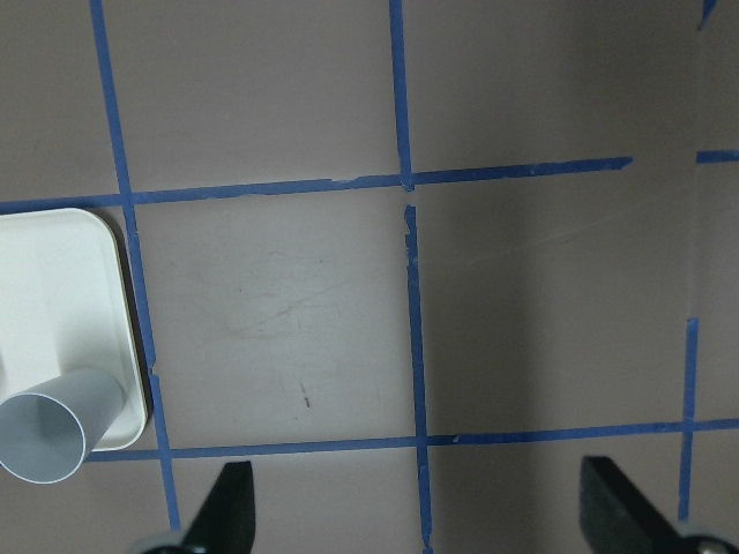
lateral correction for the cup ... left 11 in
